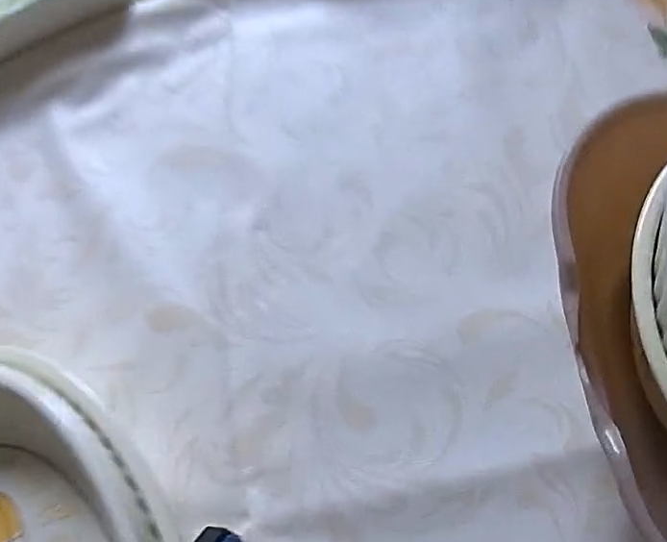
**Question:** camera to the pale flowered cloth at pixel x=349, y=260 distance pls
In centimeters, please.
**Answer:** 21.7 centimeters

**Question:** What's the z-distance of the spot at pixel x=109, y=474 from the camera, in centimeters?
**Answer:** 16.7 centimeters

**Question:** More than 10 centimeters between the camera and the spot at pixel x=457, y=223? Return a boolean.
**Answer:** True

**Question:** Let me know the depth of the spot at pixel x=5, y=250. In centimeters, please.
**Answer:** 26.1 centimeters

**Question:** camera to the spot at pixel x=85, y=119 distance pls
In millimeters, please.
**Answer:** 278 millimeters

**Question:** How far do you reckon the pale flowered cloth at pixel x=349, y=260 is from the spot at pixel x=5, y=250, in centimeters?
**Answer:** 17.6 centimeters

